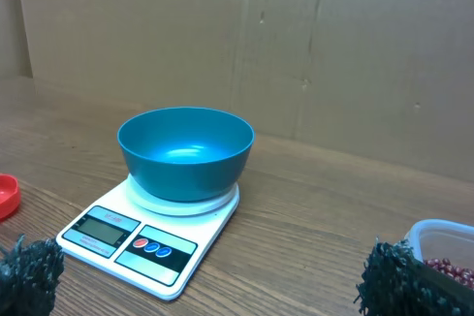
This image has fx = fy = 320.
Select the object farther from the gripper's fingertips: the scale located at (142, 236) or the round blue bowl located at (185, 143).
=> round blue bowl
Up or down: where is the display located at (97, 230) in the image relative to the round blue bowl located at (185, 143)?
=> down
In this image, would the display located at (97, 230) be right or left of the round blue bowl located at (185, 143)?
=> left
After a forward step of 10 inches, would the gripper's fingertips sit beyond the display located at (97, 230)?
=> Yes
